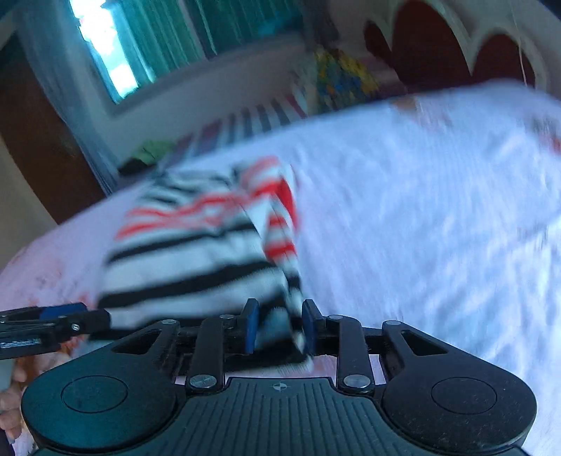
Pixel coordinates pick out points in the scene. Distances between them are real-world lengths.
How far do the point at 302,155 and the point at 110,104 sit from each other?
6.186 feet

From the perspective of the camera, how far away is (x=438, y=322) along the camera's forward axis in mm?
155

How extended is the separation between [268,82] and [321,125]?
139.2 centimetres

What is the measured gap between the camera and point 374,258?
0.715 ft

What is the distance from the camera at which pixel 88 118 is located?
1.389 meters

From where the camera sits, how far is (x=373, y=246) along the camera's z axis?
22.8 cm

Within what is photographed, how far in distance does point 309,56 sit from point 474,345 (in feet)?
5.241

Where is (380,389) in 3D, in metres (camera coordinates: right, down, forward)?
(0.025, 0.037, 0.054)

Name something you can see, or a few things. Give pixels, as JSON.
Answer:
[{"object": "garment", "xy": [196, 253]}]

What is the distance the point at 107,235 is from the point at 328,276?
0.415 m

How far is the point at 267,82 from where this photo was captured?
60.55 inches

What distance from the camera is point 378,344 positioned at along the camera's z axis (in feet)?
0.277

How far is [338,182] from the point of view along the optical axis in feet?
1.027

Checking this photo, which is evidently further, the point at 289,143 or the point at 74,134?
the point at 74,134

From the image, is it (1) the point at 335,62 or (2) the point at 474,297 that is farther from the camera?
(1) the point at 335,62

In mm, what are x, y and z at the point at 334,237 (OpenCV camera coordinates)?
(53, -4, 251)

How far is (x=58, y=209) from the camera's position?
1.847m

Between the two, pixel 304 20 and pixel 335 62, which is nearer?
pixel 335 62
